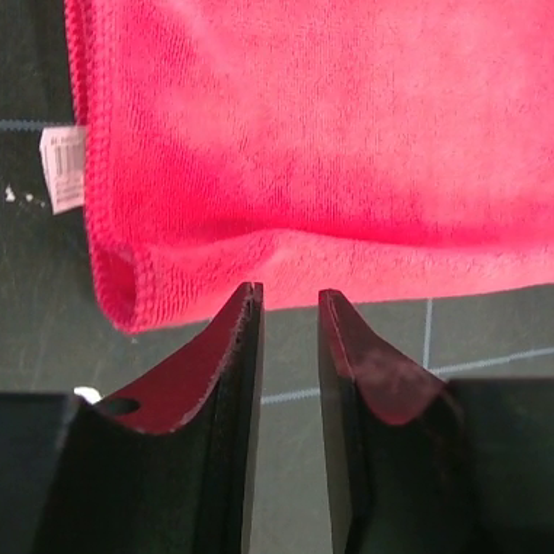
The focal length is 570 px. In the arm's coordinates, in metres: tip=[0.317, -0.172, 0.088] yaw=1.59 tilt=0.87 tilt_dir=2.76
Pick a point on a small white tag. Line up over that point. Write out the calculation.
Small white tag: pixel (63, 143)
Where the gripper would land: (246, 279)
Error right in the picture ≈ -0.050 m
Error up in the picture ≈ 0.042 m
Picture right, in the arm's axes = (cos(yaw), sin(yaw)) = (cos(1.59), sin(1.59)) = (-0.019, 1.000)
Picture up, in the arm's axes = (-sin(yaw), cos(yaw)) = (-1.000, -0.019)
Move = error right × picture right + error up × picture up = -0.050 × (-0.019, 1.000) + 0.042 × (-1.000, -0.019) = (-0.041, -0.051) m
Target = tip + move = (0.317, -0.172) + (-0.041, -0.051) = (0.276, -0.223) m
Distance to move = √((-0.041)² + (-0.051)²) = 0.065 m
Lined up before the move (within 0.02 m)? 0.065 ≥ 0.02, so no
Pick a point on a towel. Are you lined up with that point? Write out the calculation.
Towel: pixel (377, 117)
Where the gripper would land: (246, 279)
Error right in the picture ≈ 0.064 m
Error up in the picture ≈ 0.055 m
Picture right, in the arm's axes = (cos(yaw), sin(yaw)) = (cos(1.59), sin(1.59)) = (-0.019, 1.000)
Picture up, in the arm's axes = (-sin(yaw), cos(yaw)) = (-1.000, -0.019)
Move = error right × picture right + error up × picture up = 0.064 × (-0.019, 1.000) + 0.055 × (-1.000, -0.019) = (-0.056, 0.063) m
Target = tip + move = (0.317, -0.172) + (-0.056, 0.063) = (0.261, -0.109) m
Distance to move = √((-0.056)² + 0.063²) = 0.084 m
Lined up (within 0.02 m)? 0.084 ≥ 0.02, so no
